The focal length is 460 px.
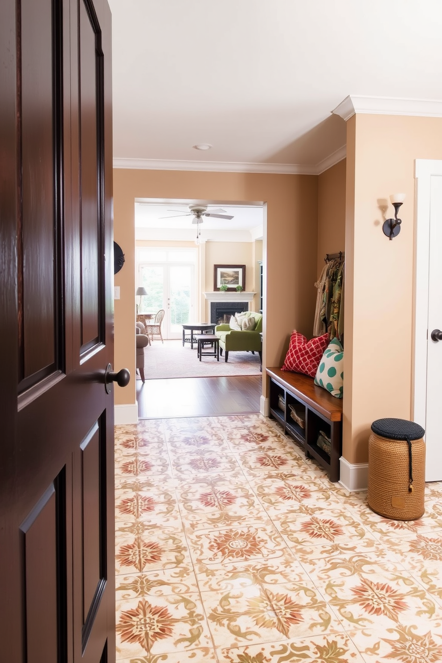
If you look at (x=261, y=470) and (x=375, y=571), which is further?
(x=261, y=470)

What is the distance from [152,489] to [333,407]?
134 cm

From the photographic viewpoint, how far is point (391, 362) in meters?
3.01

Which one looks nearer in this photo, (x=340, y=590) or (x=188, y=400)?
(x=340, y=590)

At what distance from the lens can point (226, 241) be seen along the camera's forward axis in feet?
36.8

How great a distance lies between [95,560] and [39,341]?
0.69 meters

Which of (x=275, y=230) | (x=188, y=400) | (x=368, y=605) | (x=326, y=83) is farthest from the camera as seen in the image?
(x=188, y=400)

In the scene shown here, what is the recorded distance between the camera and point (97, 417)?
1.11 metres

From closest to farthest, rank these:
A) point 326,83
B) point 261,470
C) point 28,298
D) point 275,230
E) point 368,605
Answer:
1. point 28,298
2. point 368,605
3. point 326,83
4. point 261,470
5. point 275,230

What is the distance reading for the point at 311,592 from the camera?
6.51 feet

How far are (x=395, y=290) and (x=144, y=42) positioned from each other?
2028 millimetres

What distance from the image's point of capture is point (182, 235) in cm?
1105

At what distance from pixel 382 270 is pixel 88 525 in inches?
97.7

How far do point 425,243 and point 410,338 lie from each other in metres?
0.62

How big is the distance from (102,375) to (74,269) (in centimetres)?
36

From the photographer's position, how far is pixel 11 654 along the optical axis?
53 centimetres

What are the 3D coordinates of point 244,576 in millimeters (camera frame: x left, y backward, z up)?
(-107, -2105, -1121)

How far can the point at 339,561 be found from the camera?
2.22 meters

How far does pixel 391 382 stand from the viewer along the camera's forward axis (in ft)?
9.90

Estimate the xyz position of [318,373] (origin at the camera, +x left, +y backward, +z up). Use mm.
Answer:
(-793, -3729, -341)

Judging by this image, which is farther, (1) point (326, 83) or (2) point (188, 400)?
(2) point (188, 400)

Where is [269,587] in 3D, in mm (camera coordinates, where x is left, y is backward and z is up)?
(-213, -2025, -1125)

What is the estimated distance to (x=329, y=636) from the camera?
1.73 meters
